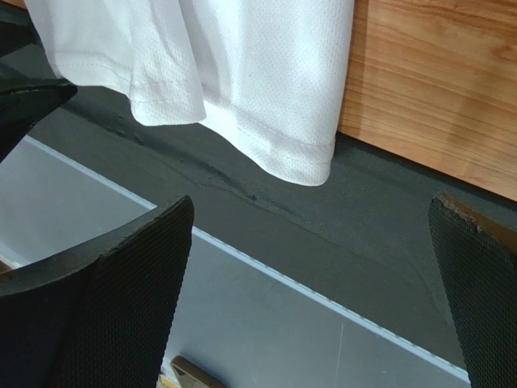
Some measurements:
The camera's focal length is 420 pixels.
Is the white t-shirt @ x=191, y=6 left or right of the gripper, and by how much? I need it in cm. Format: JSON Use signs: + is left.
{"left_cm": 5.1}
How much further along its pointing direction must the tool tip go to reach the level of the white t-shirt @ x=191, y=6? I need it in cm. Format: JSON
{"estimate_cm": 7.5}
